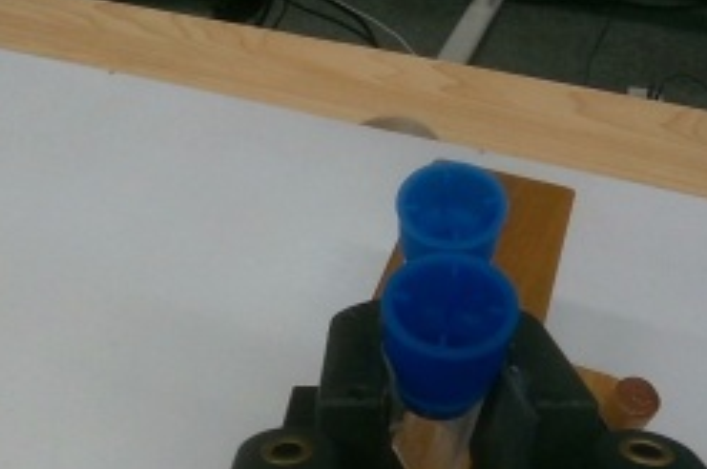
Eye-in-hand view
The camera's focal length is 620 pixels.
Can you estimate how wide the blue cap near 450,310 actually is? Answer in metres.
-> 0.016 m
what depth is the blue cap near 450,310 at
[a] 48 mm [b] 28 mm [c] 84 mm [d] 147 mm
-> [c] 84 mm
